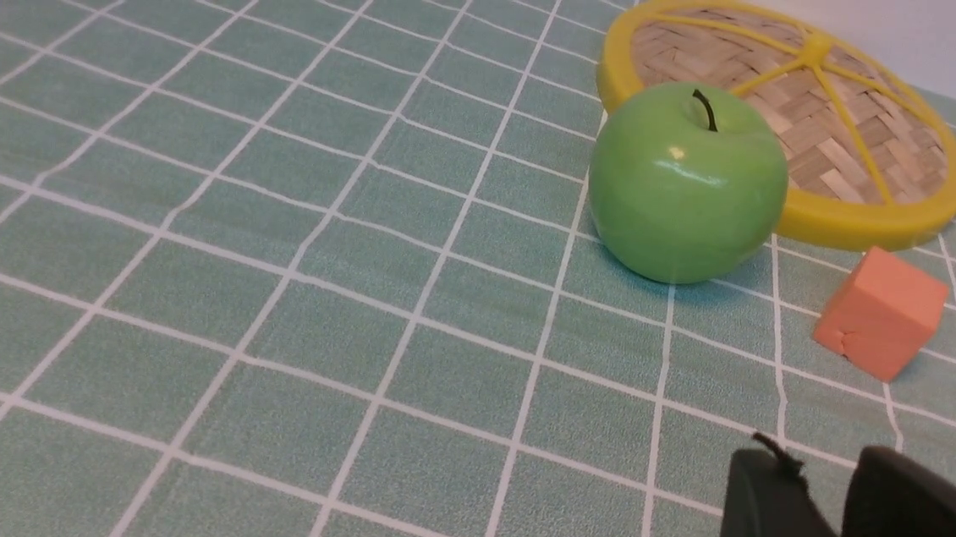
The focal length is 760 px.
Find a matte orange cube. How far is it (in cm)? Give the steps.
Position in the image: (879, 313)
Edge pixels: (853, 364), (913, 266)
Span in the image = √((913 - 853)² + (364 - 266)²) = 115 px
Actual span ≈ 4.7 cm
Distance = focal length · actual span / span in the image = 760 · 4.7 / 115 = 31.1 cm
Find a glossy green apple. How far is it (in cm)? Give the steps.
Position in the image: (685, 183)
Edge pixels: (659, 282), (712, 87)
Span in the image = √((712 - 659)² + (282 - 87)²) = 202 px
Actual span ≈ 8.1 cm
Distance = focal length · actual span / span in the image = 760 · 8.1 / 202 = 30.5 cm
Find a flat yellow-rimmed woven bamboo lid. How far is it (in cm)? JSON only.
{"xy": [829, 118], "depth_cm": 40.4}
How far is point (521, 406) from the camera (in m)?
0.266
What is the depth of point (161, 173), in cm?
29.9
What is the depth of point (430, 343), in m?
0.274
